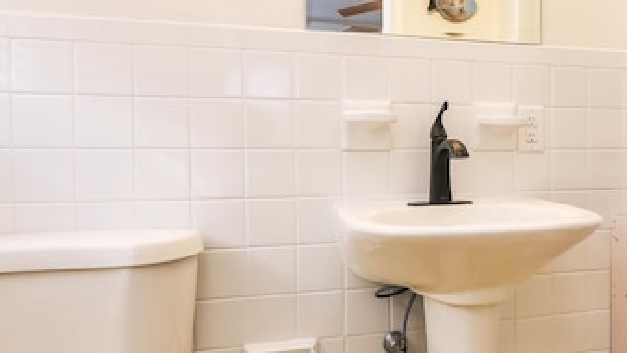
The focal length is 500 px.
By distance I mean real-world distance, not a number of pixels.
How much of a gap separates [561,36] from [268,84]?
0.77 meters

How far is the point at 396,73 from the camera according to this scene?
3.91 ft

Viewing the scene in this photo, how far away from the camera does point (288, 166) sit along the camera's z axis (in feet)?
3.86

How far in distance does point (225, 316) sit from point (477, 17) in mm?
931

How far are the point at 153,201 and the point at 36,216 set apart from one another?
0.70 ft

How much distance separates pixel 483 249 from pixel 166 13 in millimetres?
836

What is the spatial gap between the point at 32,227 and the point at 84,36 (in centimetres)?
40

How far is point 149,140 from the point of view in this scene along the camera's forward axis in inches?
45.6

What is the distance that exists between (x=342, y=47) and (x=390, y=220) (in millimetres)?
421

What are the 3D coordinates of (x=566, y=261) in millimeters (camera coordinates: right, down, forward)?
(664, 222, 1216)

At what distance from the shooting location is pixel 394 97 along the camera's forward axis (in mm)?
1194

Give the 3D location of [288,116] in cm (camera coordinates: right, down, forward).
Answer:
(-5, -14, 118)

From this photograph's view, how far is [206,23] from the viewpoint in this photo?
117 centimetres

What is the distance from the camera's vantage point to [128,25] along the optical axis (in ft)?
3.80

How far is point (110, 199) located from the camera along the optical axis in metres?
1.15

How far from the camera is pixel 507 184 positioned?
1.21m

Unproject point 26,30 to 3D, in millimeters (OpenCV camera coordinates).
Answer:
(-550, -290, 1145)

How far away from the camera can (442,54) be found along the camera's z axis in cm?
120
